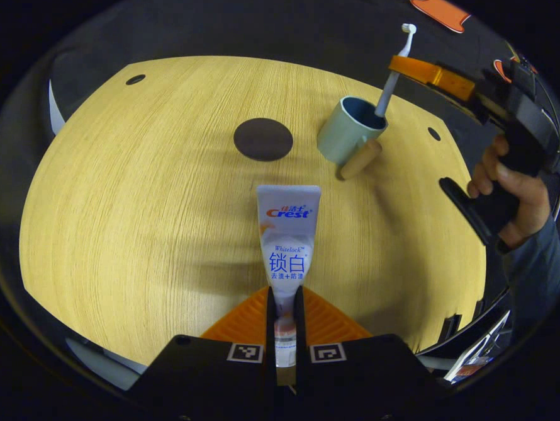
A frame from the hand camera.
Prompt: In the real world, how wide is the dark round coaster in cm? Tell me briefly.
Response: Just about 11.5 cm.

Prompt: Depth reading at the dark round coaster in cm? Tell me briefly.
Response: Roughly 36.2 cm.

Prompt: Which has the lower depth value, the white toothpaste tube or the wooden desktop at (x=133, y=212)? Answer in a sentence.
Response: The white toothpaste tube is closest.

